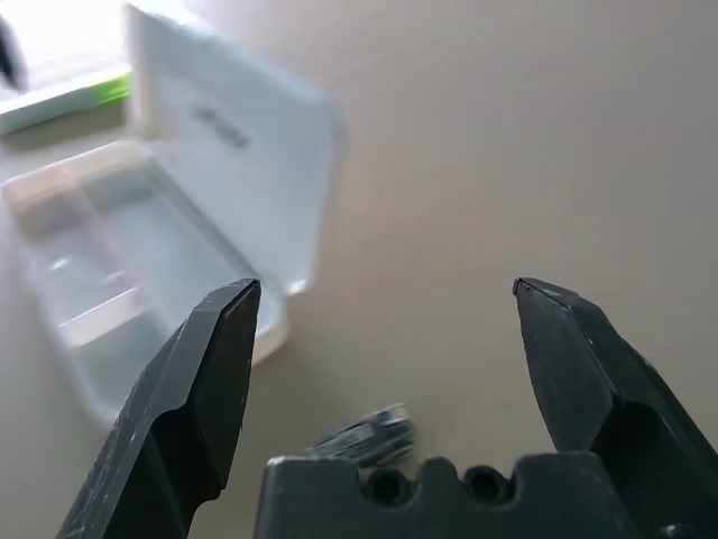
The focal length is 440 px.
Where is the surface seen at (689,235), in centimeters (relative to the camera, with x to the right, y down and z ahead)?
(19.5, -1.9, 25.3)

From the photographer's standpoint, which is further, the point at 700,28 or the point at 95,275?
the point at 700,28

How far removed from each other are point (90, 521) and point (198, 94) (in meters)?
0.206

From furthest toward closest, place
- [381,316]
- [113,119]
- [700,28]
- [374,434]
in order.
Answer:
[700,28] > [113,119] > [381,316] > [374,434]

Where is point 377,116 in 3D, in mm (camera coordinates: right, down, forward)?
(20, -122, 353)

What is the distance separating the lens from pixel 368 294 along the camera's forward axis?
0.751 feet

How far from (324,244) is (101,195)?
148 mm

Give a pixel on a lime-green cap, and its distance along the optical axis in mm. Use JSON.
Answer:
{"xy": [65, 99], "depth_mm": 358}

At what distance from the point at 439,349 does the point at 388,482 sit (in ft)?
0.482

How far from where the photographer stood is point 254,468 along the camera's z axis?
16.7cm

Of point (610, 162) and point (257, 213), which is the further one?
point (610, 162)

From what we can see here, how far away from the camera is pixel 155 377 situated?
82 millimetres

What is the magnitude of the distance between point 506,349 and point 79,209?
260mm

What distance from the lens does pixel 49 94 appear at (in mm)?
359

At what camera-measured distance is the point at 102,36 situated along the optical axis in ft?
1.556

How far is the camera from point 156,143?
0.286m

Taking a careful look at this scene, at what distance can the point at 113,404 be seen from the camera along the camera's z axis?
0.601 feet

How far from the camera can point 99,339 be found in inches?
8.11
